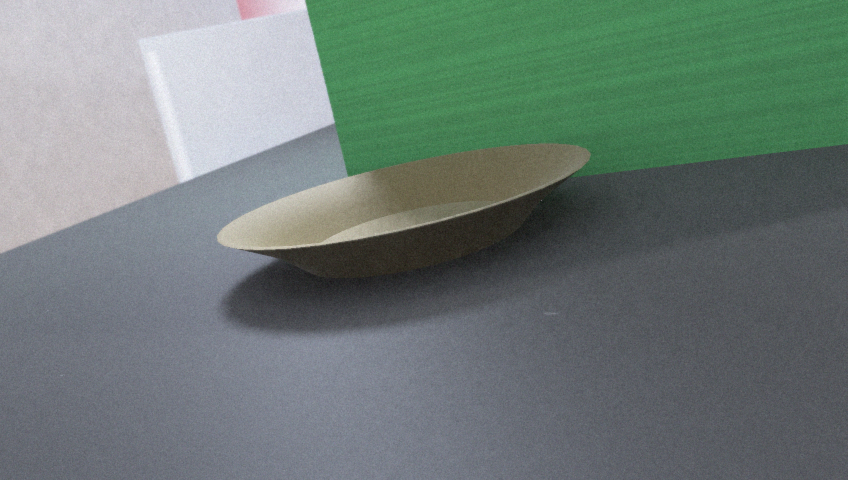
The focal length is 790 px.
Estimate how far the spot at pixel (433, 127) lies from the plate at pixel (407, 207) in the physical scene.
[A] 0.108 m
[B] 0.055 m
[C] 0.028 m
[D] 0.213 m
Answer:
B
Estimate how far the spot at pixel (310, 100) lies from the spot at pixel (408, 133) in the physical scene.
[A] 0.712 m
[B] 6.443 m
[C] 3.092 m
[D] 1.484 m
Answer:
D
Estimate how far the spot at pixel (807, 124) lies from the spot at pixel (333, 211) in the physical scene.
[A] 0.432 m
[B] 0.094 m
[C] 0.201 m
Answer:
C
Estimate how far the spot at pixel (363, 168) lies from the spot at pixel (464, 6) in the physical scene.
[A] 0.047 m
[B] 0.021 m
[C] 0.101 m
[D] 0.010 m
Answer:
C
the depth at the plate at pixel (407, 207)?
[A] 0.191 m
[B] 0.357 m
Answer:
B
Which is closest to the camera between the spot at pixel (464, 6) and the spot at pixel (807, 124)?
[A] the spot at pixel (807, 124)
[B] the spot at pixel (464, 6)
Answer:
A
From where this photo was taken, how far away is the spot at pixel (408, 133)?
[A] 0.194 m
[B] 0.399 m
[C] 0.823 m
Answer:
B
